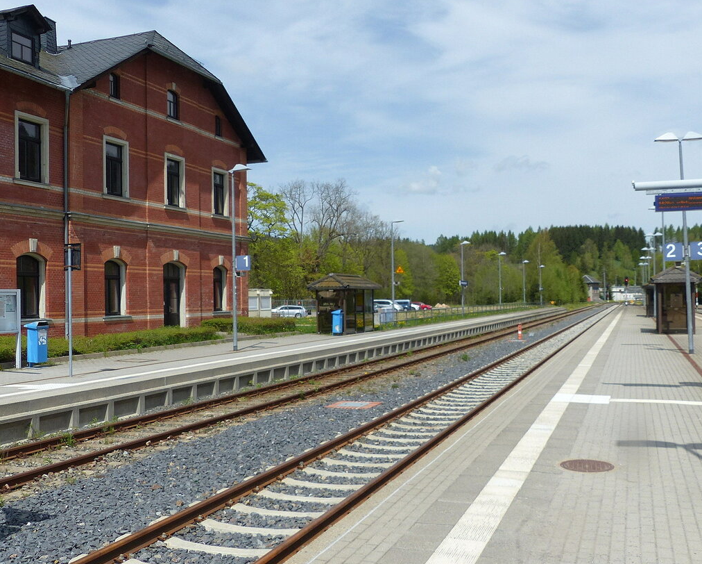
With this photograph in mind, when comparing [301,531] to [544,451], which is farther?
[544,451]

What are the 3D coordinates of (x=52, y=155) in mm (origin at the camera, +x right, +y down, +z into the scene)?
(-9942, -4214, 23461)

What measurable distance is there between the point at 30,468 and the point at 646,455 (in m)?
7.78

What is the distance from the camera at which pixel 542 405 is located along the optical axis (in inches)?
484

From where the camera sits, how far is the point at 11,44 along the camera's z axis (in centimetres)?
2302

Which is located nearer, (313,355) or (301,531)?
(301,531)

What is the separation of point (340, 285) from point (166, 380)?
18.3 m

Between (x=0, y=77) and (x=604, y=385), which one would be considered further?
(x=0, y=77)

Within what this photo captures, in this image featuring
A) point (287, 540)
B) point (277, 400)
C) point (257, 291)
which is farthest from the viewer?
point (257, 291)

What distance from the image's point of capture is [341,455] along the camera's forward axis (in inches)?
355

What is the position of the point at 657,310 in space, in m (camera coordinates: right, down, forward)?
(14.93, 1.40, 33.37)

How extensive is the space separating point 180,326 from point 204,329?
1.61 m

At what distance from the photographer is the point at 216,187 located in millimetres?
32818

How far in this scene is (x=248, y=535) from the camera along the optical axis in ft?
19.8

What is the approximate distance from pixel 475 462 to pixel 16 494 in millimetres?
5167

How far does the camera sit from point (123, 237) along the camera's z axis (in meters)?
26.5

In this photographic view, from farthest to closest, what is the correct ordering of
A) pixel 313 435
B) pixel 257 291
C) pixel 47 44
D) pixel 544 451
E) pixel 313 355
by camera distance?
pixel 257 291, pixel 47 44, pixel 313 355, pixel 313 435, pixel 544 451

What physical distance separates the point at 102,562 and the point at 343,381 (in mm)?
11745

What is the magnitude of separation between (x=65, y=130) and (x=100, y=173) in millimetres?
2071

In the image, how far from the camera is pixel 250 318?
108ft

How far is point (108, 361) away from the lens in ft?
68.9

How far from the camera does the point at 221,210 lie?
3312cm

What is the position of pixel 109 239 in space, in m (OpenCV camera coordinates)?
(-8.84, -1.54, 25.75)
